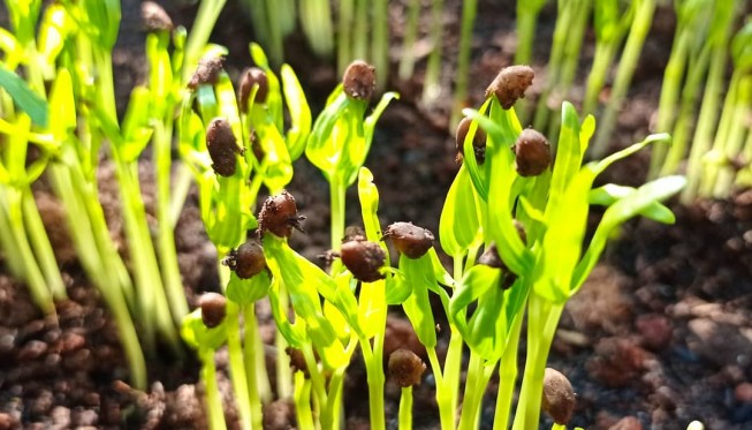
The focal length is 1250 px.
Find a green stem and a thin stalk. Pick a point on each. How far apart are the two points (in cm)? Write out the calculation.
Green stem: pixel (167, 223), depth ~ 17.6 cm
Thin stalk: pixel (98, 266), depth ~ 17.9 cm
Gap in the image plane ~ 1.2 cm
Depth gap = 17.9 - 17.6 = 0.3 cm
Total distance = sqrt(gap in the image plane**2 + depth gap**2) = sqrt(1.2**2 + 0.3**2) = 1.2 cm
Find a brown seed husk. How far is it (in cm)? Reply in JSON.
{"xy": [222, 146], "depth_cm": 14.2}
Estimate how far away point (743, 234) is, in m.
0.21
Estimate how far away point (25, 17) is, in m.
0.17
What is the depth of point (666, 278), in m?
0.21
